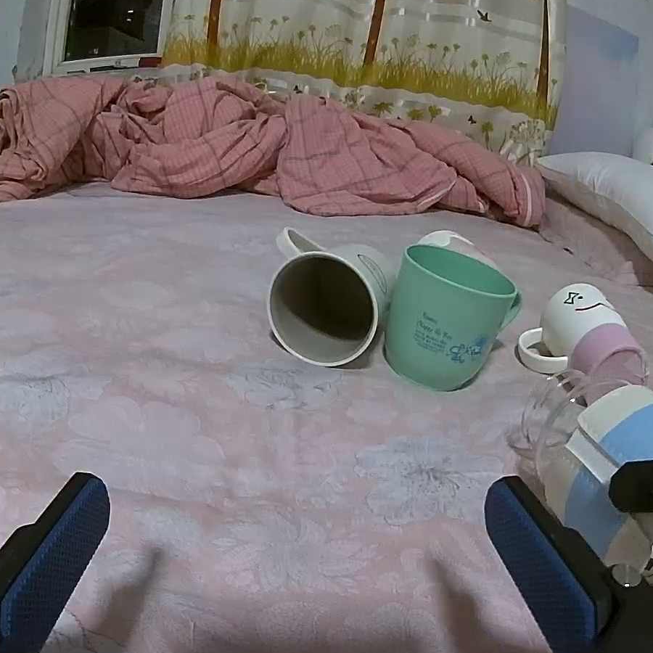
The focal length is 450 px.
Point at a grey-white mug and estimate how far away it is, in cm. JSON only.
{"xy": [326, 310], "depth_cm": 37.6}
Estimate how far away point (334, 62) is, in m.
1.072
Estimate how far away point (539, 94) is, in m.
0.993
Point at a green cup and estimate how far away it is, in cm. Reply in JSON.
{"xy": [442, 321], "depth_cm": 28.6}
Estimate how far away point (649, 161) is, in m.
1.015
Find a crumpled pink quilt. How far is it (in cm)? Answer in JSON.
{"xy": [239, 154], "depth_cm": 88.1}
